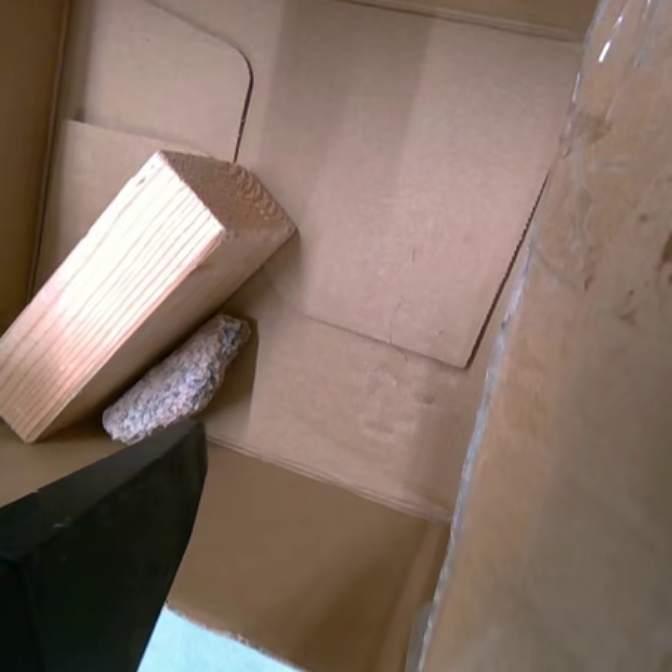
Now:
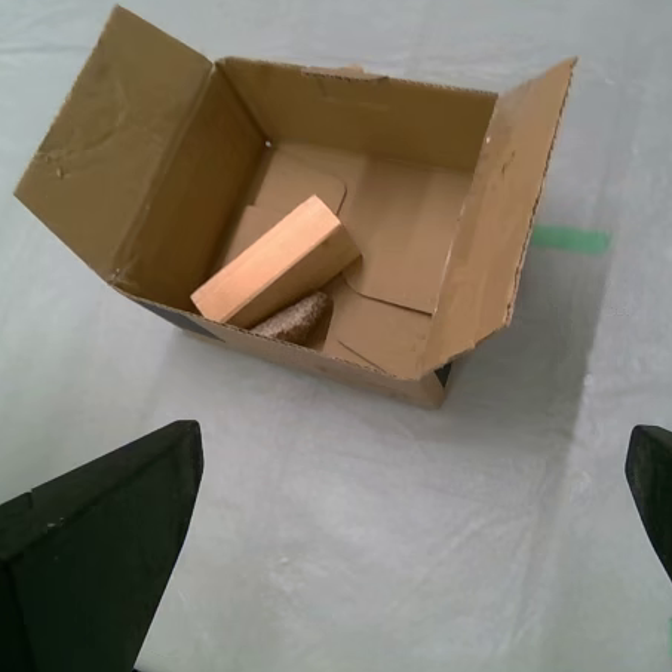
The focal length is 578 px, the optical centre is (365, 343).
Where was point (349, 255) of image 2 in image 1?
[268, 247]
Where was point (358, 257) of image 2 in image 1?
[290, 237]
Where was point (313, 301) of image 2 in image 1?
[212, 350]
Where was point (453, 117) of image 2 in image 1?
out of view
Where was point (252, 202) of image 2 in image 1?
[79, 114]
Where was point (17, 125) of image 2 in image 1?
out of view
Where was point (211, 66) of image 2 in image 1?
out of view
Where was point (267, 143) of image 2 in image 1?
out of view
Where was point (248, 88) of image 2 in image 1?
out of view
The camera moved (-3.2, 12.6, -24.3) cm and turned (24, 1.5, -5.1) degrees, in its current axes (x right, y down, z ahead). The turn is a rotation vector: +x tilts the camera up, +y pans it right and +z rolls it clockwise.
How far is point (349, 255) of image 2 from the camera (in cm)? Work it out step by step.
Same point in image 1: (268, 247)
Lens distortion: small
With the camera's turn undone = (268, 247) rotated by (-24, -1.5, 5.1) degrees = (249, 484)
Shift in y = 484 - 255 = 229 px
Pixels from centre = 484 - 343 = 141 px
Depth = (focal length * move down - pixels from centre * move ahead) / shift = (578 * 12.6 - 141 * (-24.3)) / 229 = (7282.8 - (-3426.3)) / 229 = 10709.1 / 229 = 46.8 cm
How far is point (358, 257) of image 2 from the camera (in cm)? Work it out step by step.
Same point in image 1: (290, 237)
Lens distortion: small
With the camera's turn undone = (290, 237) rotated by (-24, -1.5, 5.1) degrees = (272, 475)
Shift in y = 475 - 257 = 218 px
Pixels from centre = 475 - 343 = 132 px
Depth = (focal length * move down - pixels from centre * move ahead) / shift = (578 * 12.6 - 132 * (-24.3)) / 218 = (7282.8 - (-3207.6)) / 218 = 10490.4 / 218 = 48.1 cm
